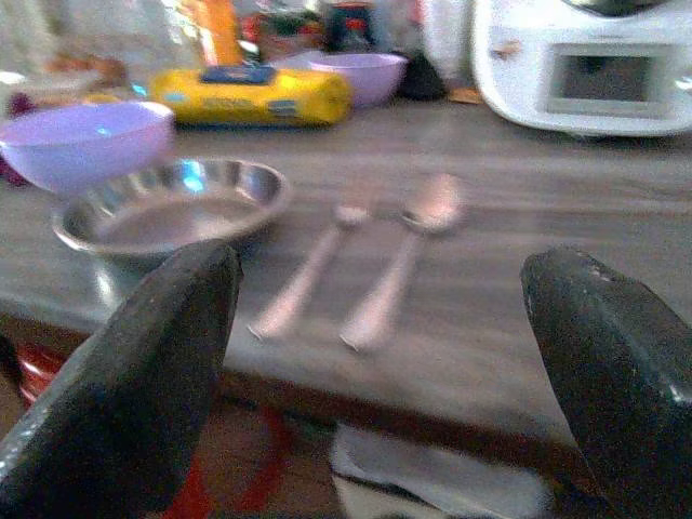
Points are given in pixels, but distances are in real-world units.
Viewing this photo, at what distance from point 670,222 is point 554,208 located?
0.235 ft

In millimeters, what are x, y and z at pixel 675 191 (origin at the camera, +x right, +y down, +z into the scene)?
(247, -47, 330)

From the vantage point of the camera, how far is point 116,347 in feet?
0.201

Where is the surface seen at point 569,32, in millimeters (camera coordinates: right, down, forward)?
(224, -222, 439)

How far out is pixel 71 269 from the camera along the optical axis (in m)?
0.272

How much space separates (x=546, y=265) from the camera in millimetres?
92

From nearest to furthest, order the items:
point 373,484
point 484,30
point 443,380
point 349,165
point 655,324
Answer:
point 655,324 → point 443,380 → point 349,165 → point 484,30 → point 373,484

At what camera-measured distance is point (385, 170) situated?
386 mm

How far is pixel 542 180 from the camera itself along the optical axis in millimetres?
356

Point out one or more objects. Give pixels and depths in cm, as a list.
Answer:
- yellow pack [254, 96]: 49.1 cm
- spoon [400, 261]: 26.3 cm
- white appliance [584, 65]: 43.0 cm
- steel bowl [174, 211]: 30.5 cm
- fork [308, 271]: 25.8 cm

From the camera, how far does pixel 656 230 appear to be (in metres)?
0.283

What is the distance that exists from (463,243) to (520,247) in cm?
3.5

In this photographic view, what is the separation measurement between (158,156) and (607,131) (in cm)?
41.3

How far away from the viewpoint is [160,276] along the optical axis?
0.077 meters

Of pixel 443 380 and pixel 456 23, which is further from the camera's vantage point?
pixel 456 23

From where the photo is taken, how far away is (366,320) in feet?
0.718

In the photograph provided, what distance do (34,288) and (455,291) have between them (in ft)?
0.808

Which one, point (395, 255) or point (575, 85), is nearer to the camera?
point (395, 255)
